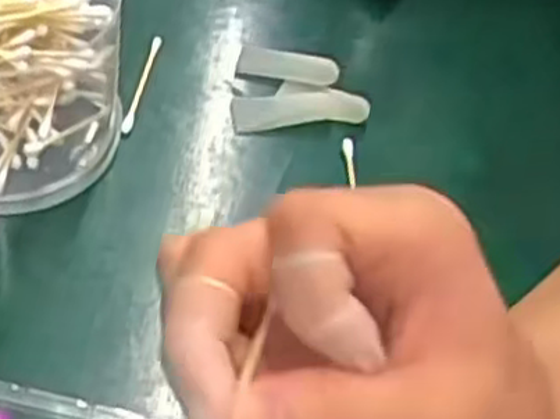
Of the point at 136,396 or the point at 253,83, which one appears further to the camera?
the point at 253,83

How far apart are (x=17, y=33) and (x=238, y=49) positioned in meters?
0.136

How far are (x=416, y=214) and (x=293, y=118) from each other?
22.7cm

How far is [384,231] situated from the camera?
0.797 ft

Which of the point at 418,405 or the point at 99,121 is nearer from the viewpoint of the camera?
the point at 418,405

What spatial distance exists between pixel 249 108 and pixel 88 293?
0.446 feet

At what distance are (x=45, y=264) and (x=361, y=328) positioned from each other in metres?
0.203

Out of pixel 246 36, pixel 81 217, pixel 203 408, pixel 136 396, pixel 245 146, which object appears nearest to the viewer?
pixel 203 408

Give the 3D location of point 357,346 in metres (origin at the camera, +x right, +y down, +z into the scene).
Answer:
(0.019, 0.034, 0.237)

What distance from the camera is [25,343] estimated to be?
372mm

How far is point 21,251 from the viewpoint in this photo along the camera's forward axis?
400 millimetres

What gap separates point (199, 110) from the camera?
1.570 ft

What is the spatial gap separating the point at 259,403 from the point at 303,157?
0.810ft

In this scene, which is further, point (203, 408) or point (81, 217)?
point (81, 217)

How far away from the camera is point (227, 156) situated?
1.517ft

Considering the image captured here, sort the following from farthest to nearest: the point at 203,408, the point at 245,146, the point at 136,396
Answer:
the point at 245,146 → the point at 136,396 → the point at 203,408

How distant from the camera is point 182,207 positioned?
1.444 feet

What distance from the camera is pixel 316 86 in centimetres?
49.4

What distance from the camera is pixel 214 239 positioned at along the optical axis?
0.253 meters

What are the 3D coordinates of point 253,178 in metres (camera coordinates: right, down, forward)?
(-0.013, -0.015, 0.456)

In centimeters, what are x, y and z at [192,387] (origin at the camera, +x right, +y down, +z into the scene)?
(-2.1, 4.3, 22.8)

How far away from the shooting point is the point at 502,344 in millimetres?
257
